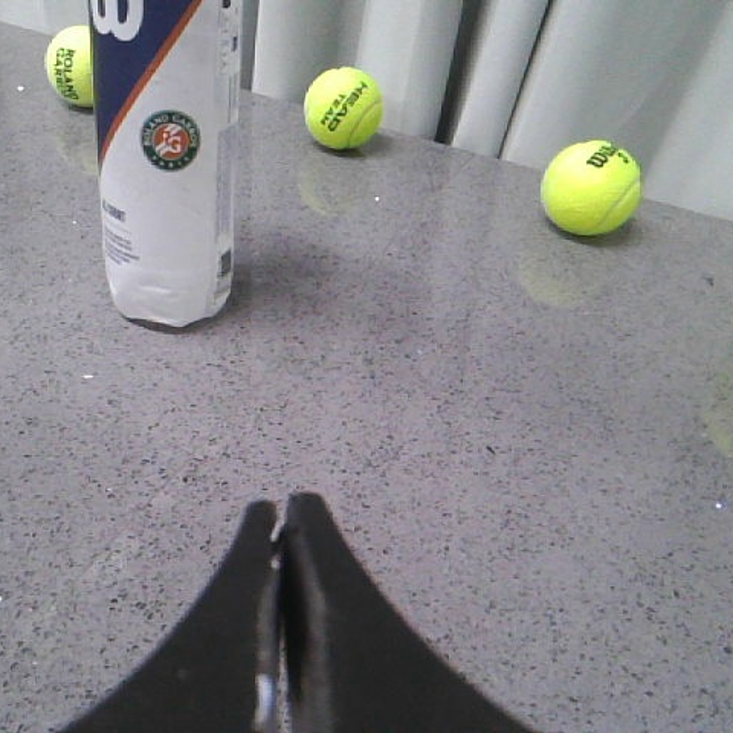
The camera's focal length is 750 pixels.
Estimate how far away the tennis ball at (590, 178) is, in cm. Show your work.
Physical size ≈ 6.5 cm
Endpoints: (590, 141), (590, 234)
Size in the image = 234 - 141 = 93 px
Depth = focal length · physical size / size in the image = 750 · 6.5 / 93 = 52.4 cm
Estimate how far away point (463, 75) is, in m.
0.66
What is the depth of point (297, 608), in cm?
9.2
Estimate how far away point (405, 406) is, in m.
0.40
